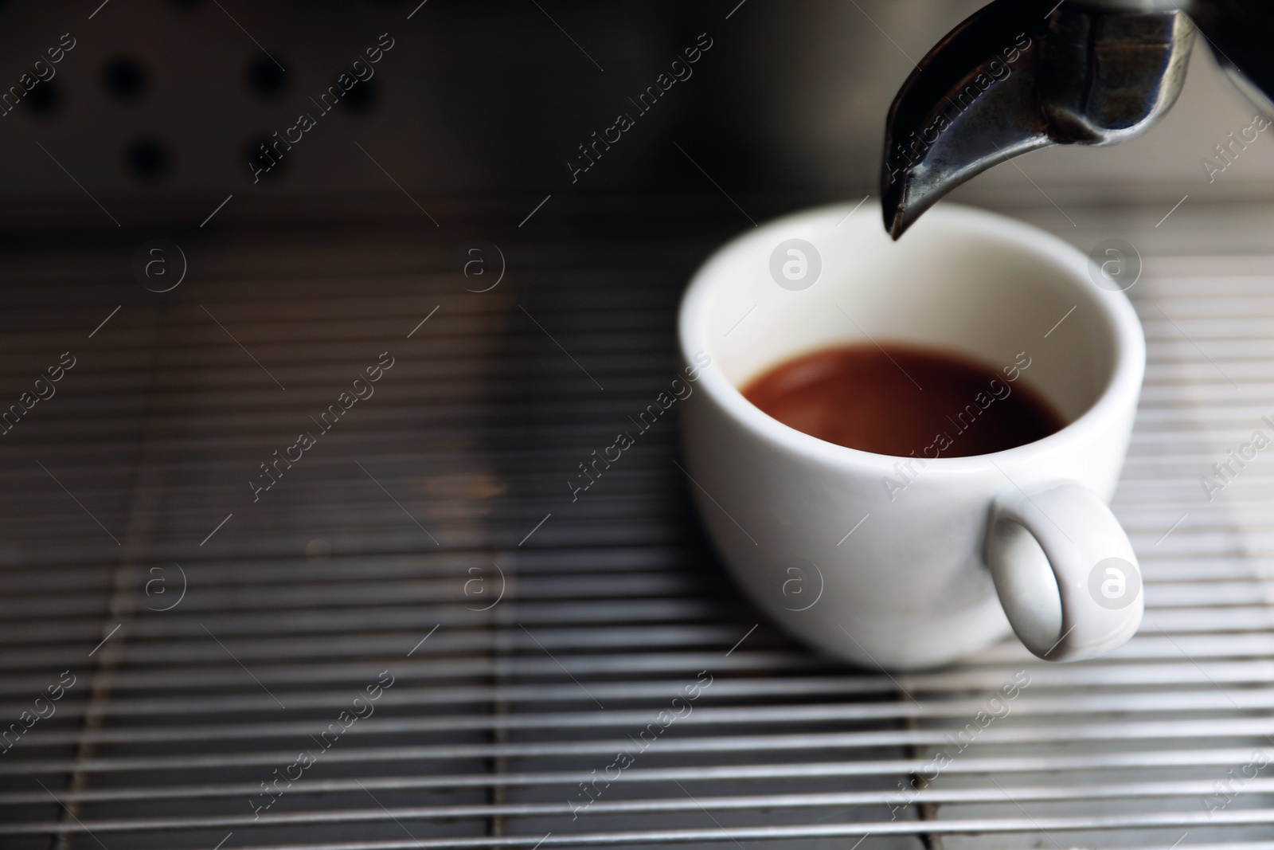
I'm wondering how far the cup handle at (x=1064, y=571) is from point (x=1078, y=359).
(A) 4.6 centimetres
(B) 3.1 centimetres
(A)
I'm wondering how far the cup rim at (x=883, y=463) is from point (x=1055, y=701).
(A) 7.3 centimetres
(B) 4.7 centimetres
(B)
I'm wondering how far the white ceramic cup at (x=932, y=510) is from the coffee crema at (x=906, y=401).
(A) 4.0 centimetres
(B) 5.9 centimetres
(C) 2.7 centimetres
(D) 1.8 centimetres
(A)
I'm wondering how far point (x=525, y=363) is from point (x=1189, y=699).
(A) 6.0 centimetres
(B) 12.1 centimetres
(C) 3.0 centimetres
(B)
